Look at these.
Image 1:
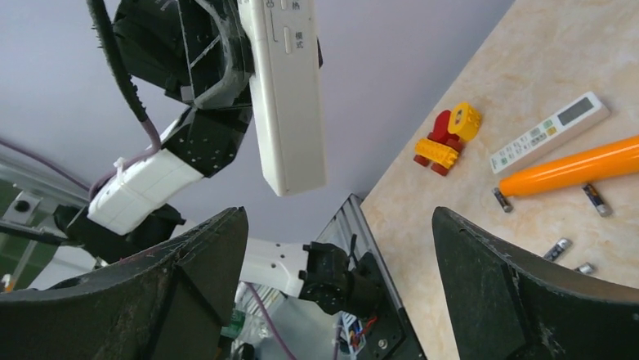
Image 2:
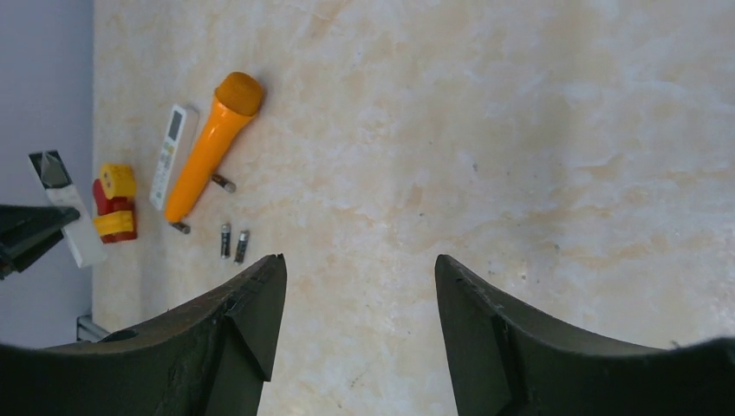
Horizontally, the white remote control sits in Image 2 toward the left.
